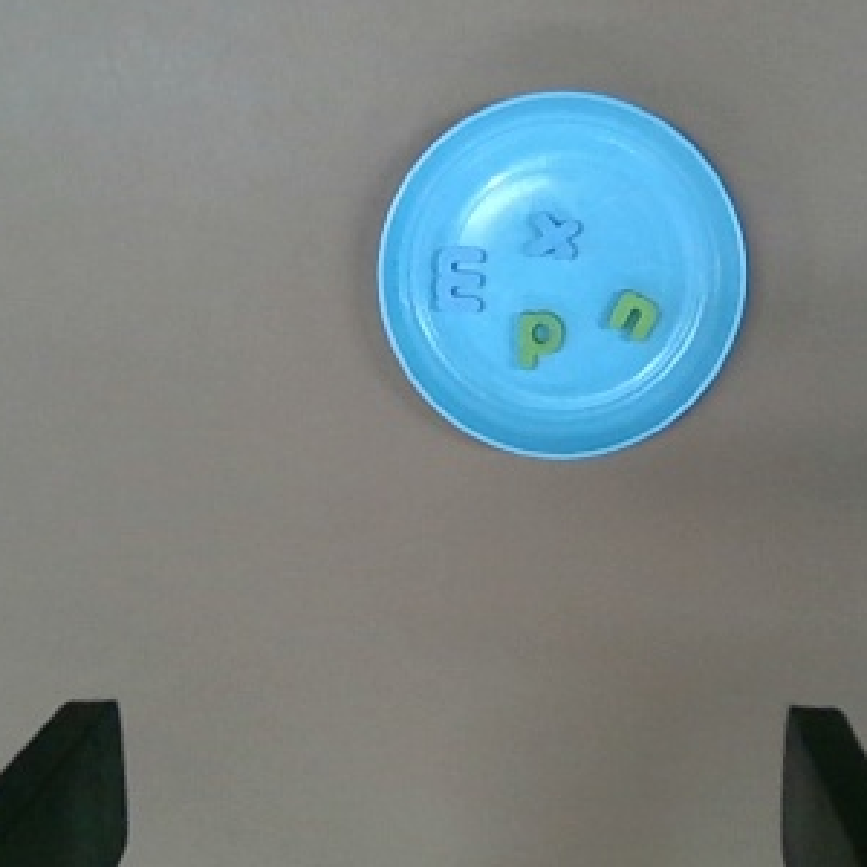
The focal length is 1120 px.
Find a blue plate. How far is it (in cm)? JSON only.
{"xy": [689, 177], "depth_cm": 60.7}
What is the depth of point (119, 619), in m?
0.670
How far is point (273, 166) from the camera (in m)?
0.625
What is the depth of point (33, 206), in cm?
62.9
